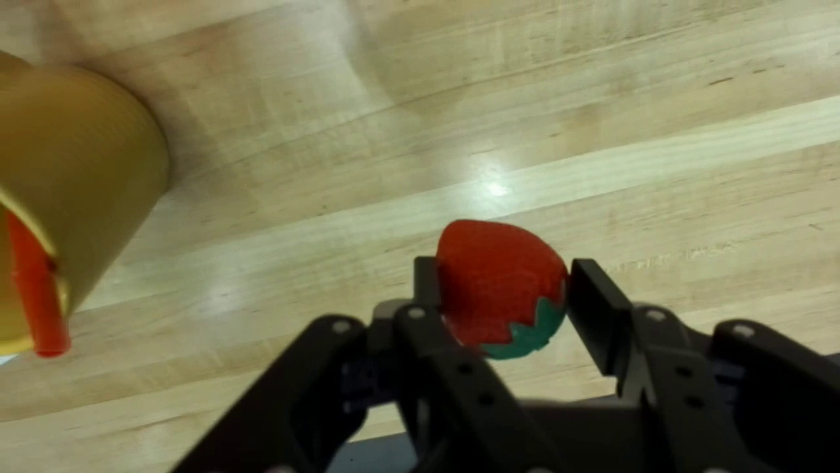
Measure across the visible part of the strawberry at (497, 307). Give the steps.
Physical size ≈ 4.5 cm
Edge pixels: (493, 358), (505, 223)
Apparent size = sqrt((505 - 493)^2 + (358 - 223)^2) = 136 px
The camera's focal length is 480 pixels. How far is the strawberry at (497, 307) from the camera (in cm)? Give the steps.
Distance = focal length * physical size / apparent size = 480 * 4.5 / 136 = 15.9 cm
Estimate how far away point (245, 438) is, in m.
0.082
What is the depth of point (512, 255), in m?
0.151
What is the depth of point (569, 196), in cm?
27.1
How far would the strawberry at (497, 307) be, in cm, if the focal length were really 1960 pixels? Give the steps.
Distance = focal length * physical size / apparent size = 1960 * 4.5 / 136 = 64.9 cm
